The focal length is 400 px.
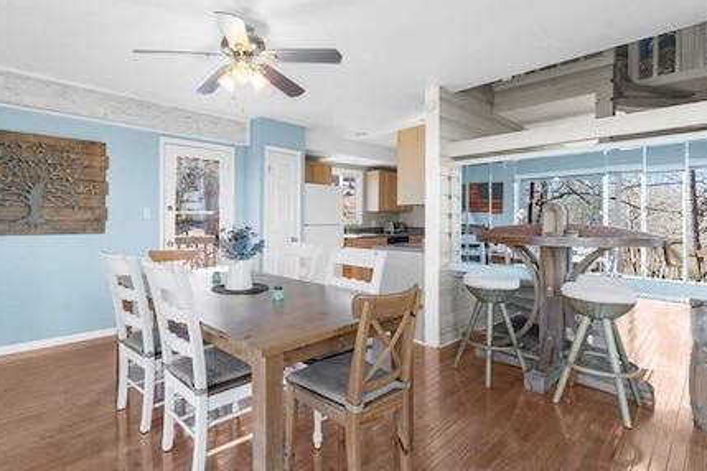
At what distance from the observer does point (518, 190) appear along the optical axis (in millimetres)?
3951

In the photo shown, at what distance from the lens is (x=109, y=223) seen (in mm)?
3886

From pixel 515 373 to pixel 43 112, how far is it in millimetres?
4722

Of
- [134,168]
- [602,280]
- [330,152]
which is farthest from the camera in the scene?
[330,152]

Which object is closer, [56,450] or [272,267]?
[56,450]

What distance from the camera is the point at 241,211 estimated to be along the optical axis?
16.6 feet

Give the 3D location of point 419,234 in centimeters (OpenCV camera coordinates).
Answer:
(128, -5, 840)

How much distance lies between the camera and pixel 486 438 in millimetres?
2378

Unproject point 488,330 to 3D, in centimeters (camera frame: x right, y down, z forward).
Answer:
(98, 70, 315)

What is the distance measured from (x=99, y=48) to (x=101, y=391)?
2.56 metres

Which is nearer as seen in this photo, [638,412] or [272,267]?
[638,412]

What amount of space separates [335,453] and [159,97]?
378 centimetres

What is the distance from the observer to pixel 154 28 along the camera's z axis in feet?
8.07

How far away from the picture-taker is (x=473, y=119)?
446cm

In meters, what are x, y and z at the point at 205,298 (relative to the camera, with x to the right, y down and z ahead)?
(-0.87, 0.36, 2.21)

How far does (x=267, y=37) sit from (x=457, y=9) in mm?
1255

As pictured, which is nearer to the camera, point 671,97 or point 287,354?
point 287,354

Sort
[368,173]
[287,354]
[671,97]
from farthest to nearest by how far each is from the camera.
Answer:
[368,173], [671,97], [287,354]

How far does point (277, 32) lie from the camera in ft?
8.49

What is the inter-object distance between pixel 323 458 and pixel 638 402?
7.01ft

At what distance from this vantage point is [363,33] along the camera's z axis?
8.94 feet

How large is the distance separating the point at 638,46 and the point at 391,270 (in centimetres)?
364

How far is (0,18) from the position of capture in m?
2.27
